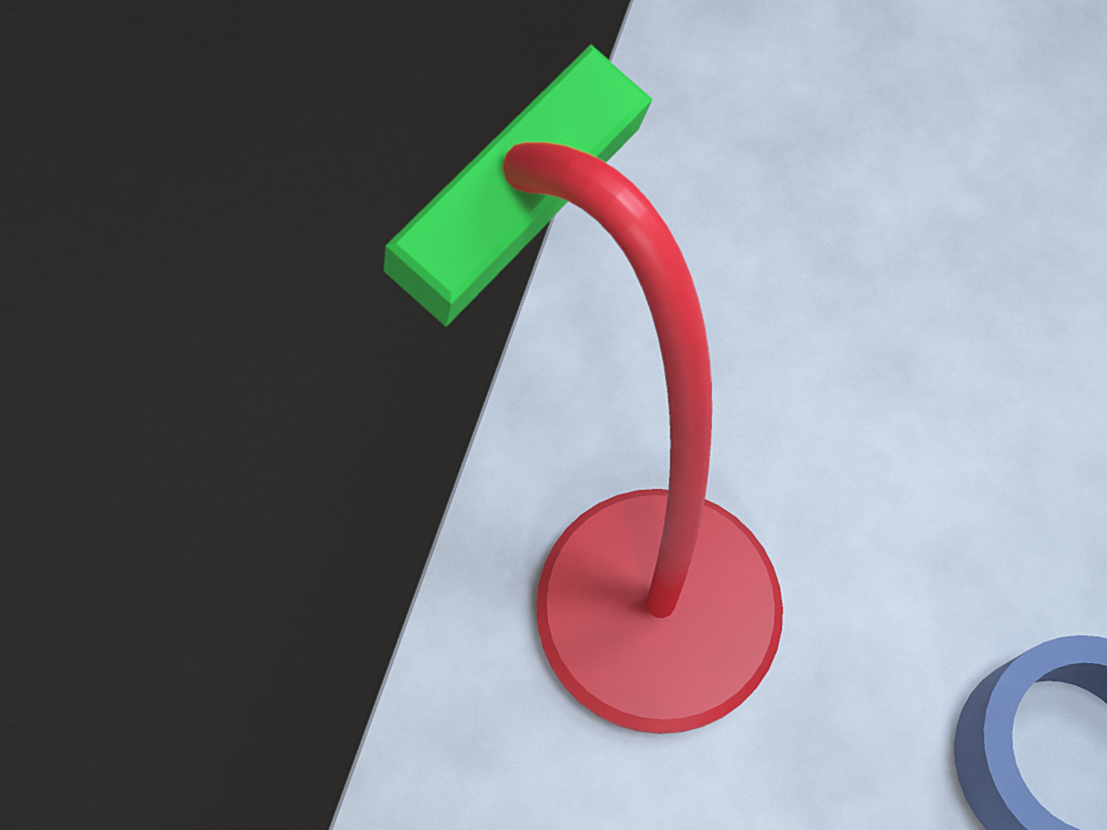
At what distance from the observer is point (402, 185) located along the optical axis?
5.791 feet

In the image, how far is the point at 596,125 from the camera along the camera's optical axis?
41.0 centimetres

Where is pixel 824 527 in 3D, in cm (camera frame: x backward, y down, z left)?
(-71.2, 5.8, -13.9)

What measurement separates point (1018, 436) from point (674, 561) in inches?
9.85

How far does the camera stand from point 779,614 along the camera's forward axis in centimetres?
68.1

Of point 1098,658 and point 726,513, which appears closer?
point 1098,658

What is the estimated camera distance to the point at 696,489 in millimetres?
501

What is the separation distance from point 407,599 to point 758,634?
0.945 m

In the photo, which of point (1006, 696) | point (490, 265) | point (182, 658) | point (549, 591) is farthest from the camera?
point (182, 658)

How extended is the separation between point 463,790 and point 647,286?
1.169ft

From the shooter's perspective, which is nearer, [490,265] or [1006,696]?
[490,265]

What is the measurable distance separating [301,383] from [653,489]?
1.029 metres

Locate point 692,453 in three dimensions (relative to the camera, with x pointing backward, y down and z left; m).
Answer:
(-0.470, 0.013, -0.047)

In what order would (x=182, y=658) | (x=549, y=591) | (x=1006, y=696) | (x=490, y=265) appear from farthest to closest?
(x=182, y=658) → (x=549, y=591) → (x=1006, y=696) → (x=490, y=265)

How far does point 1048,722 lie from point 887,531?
119mm

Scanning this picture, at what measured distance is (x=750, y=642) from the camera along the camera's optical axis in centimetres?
67.3

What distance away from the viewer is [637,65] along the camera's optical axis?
0.811 m

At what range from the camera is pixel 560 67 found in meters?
1.831

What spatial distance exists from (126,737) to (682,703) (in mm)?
1027

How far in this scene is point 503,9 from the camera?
1.863 metres

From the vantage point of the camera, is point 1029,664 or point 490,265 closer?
point 490,265

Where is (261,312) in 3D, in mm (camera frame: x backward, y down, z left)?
(-1700, -126, 357)

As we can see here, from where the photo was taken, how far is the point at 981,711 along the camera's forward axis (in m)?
0.641
